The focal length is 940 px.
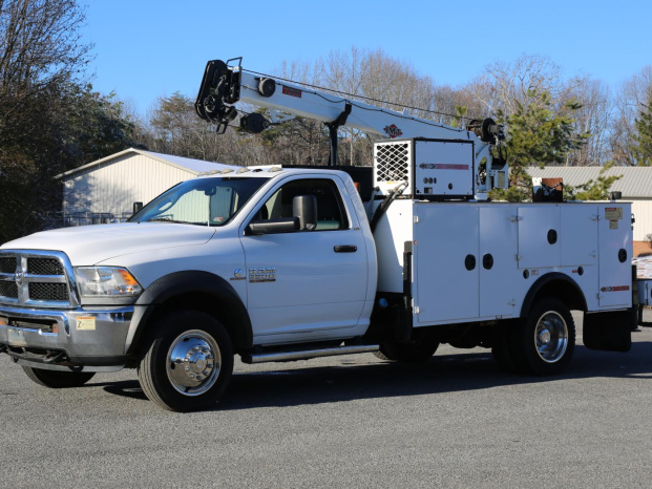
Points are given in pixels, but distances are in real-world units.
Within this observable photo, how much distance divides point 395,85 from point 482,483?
65.1 m

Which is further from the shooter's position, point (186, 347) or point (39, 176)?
point (39, 176)

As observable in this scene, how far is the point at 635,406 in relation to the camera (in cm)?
867

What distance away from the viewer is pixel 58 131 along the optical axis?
94.6 ft

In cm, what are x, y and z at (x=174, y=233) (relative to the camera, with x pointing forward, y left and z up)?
(834, 134, 10)

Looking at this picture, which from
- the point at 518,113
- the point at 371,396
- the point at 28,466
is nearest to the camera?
the point at 28,466

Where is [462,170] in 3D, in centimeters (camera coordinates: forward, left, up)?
(1061, -154, 83)

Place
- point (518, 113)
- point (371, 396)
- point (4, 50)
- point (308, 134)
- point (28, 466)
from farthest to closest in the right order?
point (308, 134) > point (518, 113) > point (4, 50) > point (371, 396) > point (28, 466)

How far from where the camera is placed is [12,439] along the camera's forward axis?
22.9ft

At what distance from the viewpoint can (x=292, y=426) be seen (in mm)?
7573

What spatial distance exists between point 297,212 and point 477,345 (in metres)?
3.41

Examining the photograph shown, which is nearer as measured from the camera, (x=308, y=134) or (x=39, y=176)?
(x=39, y=176)

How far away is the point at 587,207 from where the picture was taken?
1116 cm

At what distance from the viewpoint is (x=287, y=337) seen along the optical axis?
8.90 meters

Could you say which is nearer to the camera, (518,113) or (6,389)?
(6,389)

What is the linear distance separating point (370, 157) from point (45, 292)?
2024 inches

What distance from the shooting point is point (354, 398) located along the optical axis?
908 cm

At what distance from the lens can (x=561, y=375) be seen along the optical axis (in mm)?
10853

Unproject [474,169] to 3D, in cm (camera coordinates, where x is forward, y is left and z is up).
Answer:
(1080, -170, 86)

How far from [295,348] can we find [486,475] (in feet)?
10.6

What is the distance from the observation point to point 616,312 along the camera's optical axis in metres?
11.9

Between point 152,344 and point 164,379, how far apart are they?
31cm

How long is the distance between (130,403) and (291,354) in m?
1.53
